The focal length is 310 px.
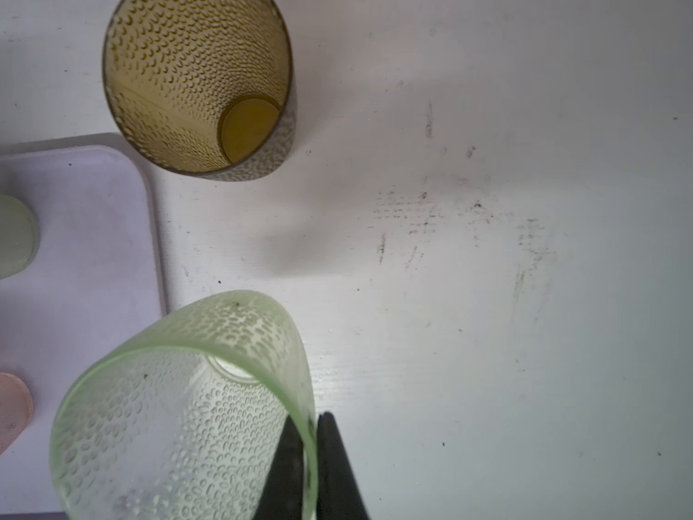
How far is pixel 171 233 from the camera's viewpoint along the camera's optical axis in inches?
8.24

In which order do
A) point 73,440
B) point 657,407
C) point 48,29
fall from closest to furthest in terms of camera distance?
point 73,440 < point 48,29 < point 657,407

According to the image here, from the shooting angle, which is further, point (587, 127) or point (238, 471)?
point (587, 127)

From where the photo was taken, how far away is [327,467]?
7.2 centimetres

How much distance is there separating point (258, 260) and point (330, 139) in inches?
3.68

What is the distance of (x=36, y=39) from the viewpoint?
18.9 centimetres

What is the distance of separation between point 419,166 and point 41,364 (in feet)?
1.027

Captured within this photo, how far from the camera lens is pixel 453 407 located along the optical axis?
0.236 meters

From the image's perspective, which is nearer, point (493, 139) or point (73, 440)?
point (73, 440)

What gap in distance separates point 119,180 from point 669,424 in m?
0.417

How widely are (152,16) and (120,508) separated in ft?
0.555

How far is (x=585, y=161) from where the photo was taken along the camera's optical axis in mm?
222

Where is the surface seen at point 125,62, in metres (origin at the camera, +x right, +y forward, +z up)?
(-0.093, 0.117, 0.078)

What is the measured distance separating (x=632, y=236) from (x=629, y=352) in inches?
2.93

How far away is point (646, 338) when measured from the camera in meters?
0.238

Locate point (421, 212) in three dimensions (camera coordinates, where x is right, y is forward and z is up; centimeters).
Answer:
(5.0, 21.9, 3.1)

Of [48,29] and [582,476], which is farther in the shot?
[582,476]

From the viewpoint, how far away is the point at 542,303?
0.759ft

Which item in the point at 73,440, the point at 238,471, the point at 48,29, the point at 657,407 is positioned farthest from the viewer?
the point at 657,407

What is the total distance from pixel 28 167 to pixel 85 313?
4.20 inches

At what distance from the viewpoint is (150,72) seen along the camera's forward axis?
131 mm

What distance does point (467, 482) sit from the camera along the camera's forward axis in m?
0.244

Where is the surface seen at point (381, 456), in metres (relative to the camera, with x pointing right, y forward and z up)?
(0.024, 0.238, -0.136)
